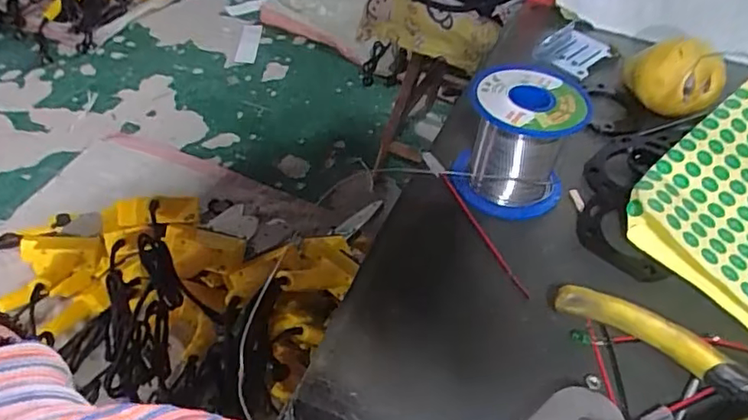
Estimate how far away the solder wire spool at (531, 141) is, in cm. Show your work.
Edge pixels: (538, 66), (502, 218)
Actual span ≈ 9.2 cm
Span in pixels = sqrt((538 - 502)^2 + (218 - 66)^2) = 156 px
Focal length ≈ 570 px
Depth = focal length * actual span / span in pixels = 570 * 9.2 / 156 = 33.6 cm
